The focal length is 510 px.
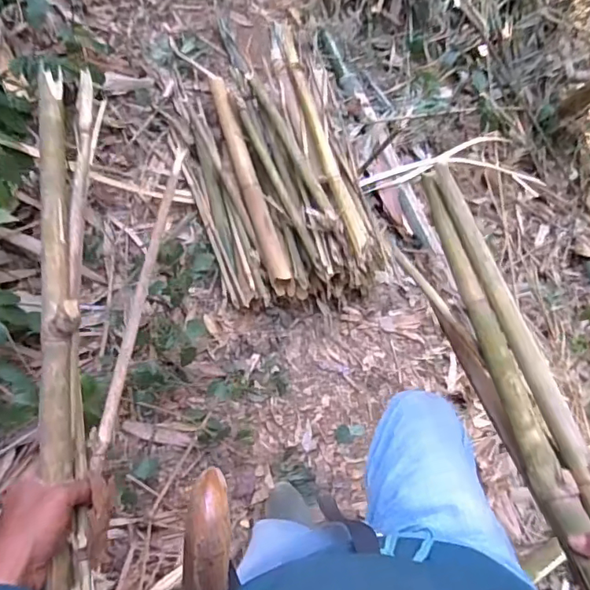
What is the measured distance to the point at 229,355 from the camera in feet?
4.319

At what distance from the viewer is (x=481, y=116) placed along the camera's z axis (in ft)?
7.098

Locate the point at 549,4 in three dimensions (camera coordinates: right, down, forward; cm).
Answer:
(116.0, -132.5, 233.5)

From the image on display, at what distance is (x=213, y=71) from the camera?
1650 mm

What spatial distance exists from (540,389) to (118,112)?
1.371m

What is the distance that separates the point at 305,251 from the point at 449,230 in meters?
0.644

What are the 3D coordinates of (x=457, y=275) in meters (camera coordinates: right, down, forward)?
(0.226, -0.027, 0.712)

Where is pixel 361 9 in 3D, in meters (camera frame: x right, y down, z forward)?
(0.252, -1.082, 1.943)

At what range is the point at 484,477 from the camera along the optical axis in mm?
1289

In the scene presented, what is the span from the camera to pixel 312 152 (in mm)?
1410

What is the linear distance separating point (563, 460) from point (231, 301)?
98.7cm

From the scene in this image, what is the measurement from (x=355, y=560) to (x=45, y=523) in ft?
0.871

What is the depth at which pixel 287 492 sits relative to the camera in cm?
124.4

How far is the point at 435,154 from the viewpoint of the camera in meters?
1.867

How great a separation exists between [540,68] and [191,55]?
5.330 ft

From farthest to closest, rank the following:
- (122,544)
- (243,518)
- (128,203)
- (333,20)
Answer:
(333,20) > (128,203) > (243,518) > (122,544)

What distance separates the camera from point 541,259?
2.043 m

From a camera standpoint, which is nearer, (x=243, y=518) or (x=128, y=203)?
(x=243, y=518)

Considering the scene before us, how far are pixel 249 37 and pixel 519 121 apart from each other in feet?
4.245

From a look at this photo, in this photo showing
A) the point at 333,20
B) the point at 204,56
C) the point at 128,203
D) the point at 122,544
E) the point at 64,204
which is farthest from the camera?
the point at 333,20

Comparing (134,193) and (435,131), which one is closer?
(134,193)

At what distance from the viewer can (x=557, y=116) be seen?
2.295 m

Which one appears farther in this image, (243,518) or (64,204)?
(243,518)
